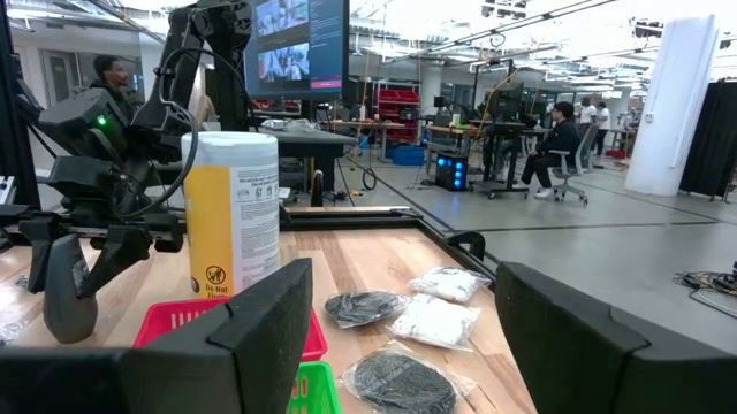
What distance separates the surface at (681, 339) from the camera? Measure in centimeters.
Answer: approx. 6.2 cm
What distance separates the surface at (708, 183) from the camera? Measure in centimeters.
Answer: approx. 568.9 cm
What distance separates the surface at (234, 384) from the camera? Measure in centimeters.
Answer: approx. 5.9 cm
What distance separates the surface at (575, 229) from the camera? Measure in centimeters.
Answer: approx. 401.1 cm
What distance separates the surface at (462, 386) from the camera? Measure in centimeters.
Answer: approx. 35.9 cm
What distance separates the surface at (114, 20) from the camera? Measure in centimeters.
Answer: approx. 487.0 cm
